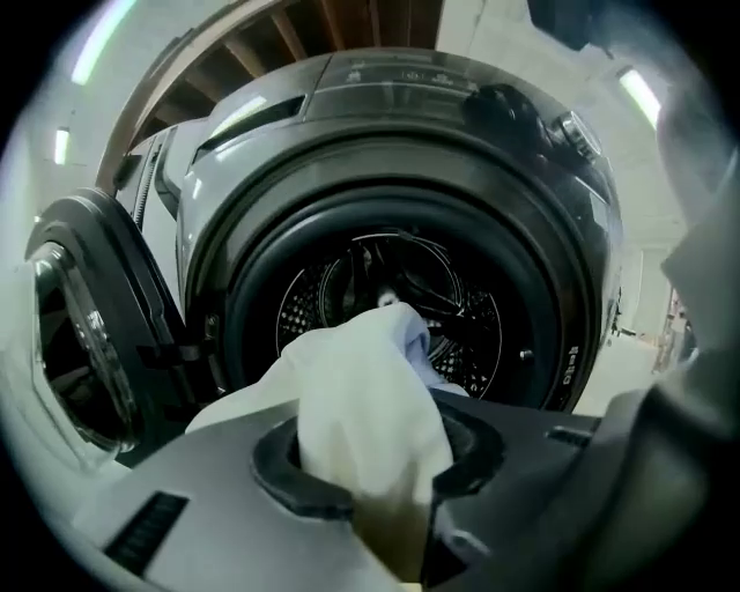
> What is the depth value of the machine at (405, 208)?
122 mm
> distance camera the spot at (470, 155)
99 mm
> What depth would a depth sensor at the camera report for the spot at (409, 167)?
110 mm
> Depth ordering question: the spot at (256, 243) in front of the spot at (322, 171) relative to the camera? True or false?
false
> How do the spot at (353, 167) and the spot at (252, 267) compare, which is closer to the camera?
the spot at (353, 167)
> how far away is the spot at (311, 202) from the camera in this shot
126 mm
> Could you tell me how far apart the machine at (405, 208) and the spot at (470, 155) really are?
67 mm
